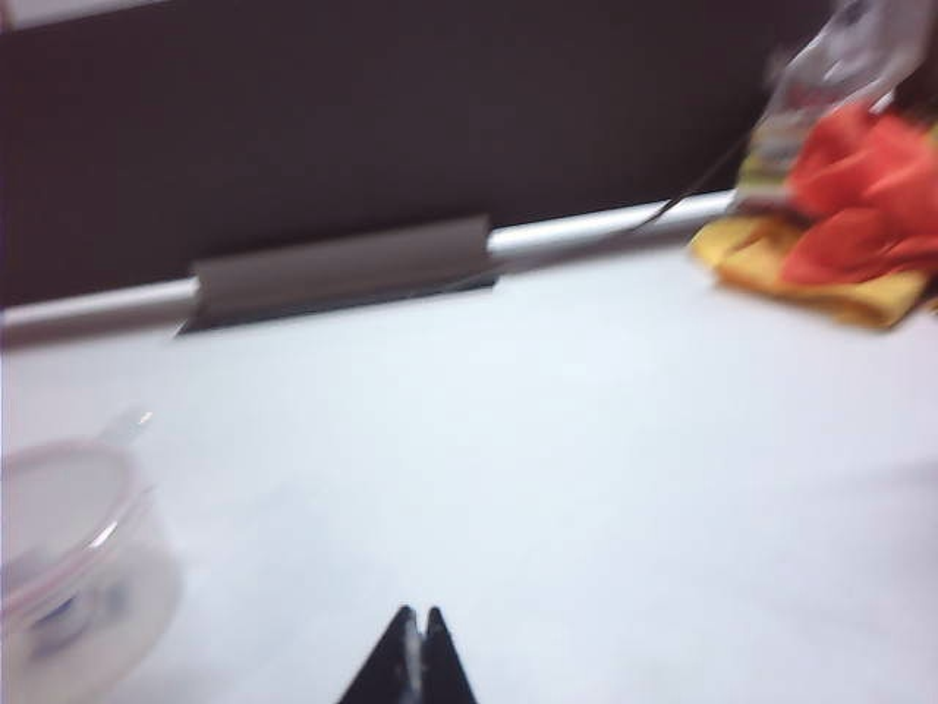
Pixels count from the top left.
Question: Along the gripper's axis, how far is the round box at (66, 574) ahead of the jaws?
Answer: About 0.147 m along the axis.

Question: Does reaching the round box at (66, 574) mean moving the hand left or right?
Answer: Going by the photo, left.

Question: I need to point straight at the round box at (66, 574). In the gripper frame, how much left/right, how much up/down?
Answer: It's 0.188 m left and 0.173 m down.

